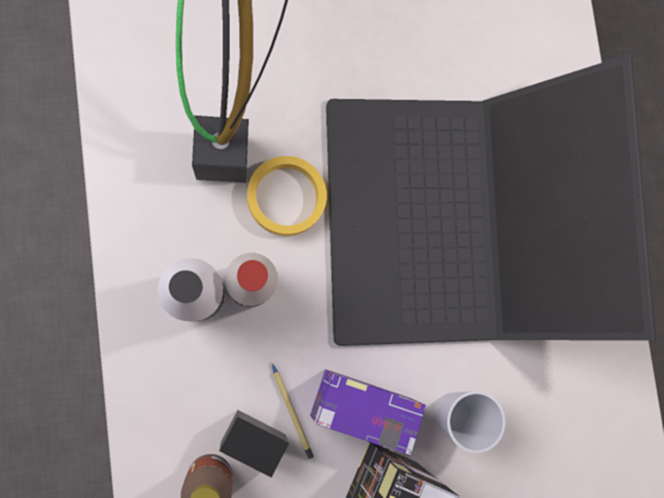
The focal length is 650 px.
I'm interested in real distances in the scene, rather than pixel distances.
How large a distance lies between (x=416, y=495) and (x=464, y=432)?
174mm

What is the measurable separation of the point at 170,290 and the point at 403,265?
324mm

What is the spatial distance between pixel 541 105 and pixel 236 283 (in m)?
0.43

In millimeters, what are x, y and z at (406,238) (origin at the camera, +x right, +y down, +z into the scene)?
(93, -13, 818)

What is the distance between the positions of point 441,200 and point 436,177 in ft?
0.10

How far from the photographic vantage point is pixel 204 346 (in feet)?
2.57

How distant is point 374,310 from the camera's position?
0.80 m

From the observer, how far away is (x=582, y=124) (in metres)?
0.75

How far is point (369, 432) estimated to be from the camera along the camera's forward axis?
726 mm

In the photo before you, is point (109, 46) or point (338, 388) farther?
point (109, 46)

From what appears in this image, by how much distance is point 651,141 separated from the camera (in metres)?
1.58

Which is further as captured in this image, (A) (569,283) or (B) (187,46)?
(B) (187,46)

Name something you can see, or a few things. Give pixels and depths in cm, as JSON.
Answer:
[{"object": "bottle", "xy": [191, 290], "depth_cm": 59.4}, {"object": "cup", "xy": [471, 420], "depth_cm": 80.7}, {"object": "box", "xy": [254, 443], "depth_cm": 72.0}]

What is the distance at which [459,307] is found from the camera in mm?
819

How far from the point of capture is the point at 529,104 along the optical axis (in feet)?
2.63

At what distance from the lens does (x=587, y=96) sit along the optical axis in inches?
29.41

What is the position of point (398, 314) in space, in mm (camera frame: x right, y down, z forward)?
(83, 82, 807)

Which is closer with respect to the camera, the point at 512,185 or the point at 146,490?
the point at 146,490
